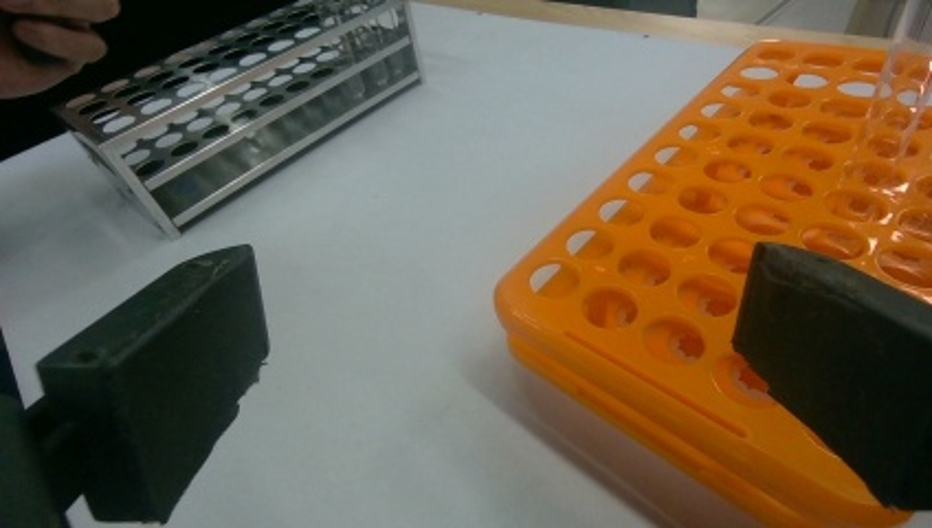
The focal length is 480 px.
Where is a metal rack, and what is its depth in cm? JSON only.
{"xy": [190, 126], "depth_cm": 30.8}
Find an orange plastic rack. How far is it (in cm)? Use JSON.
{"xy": [618, 295], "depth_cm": 16.3}
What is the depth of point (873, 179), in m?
0.183
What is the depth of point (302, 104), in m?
0.351
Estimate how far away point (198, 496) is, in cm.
18.6
